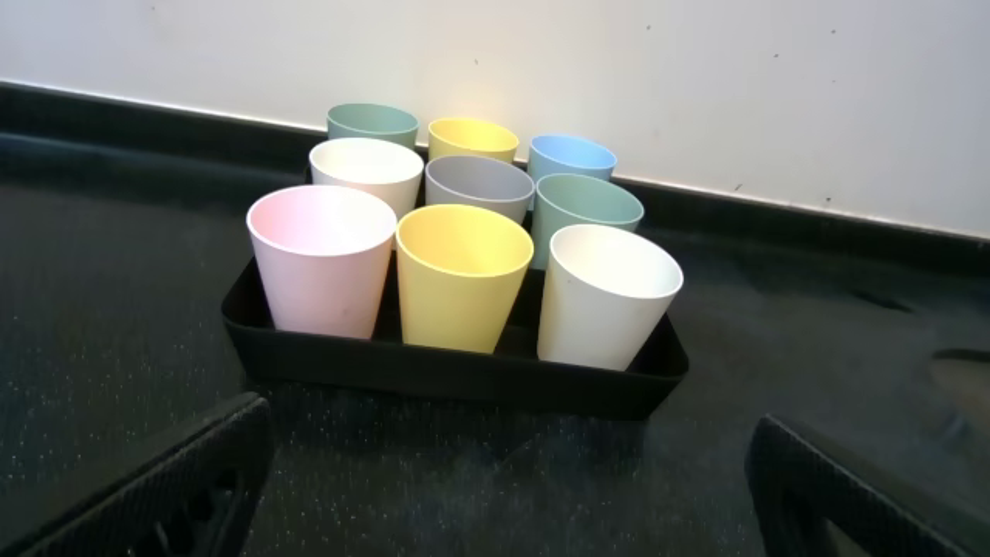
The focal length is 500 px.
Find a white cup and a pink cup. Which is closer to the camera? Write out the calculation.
White cup: pixel (610, 294), depth ≈ 25.1 cm
Pink cup: pixel (320, 226), depth ≈ 29.3 cm
Depths: 25.1 < 29.3
Closer: white cup
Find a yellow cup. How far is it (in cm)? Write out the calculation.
Location: (466, 246)
Endpoints: (452, 347), (469, 206)
Apparent size = √((469 − 452)² + (347 − 206)²) = 142 px
True size ≈ 8.4 cm
Depth = focal length × true size ÷ apparent size = 500 × 8.4 ÷ 142 = 29.6 cm
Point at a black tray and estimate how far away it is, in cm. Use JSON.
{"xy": [379, 364], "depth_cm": 27.1}
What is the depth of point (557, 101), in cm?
46.4
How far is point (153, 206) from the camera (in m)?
0.41
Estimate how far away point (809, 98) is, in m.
0.47
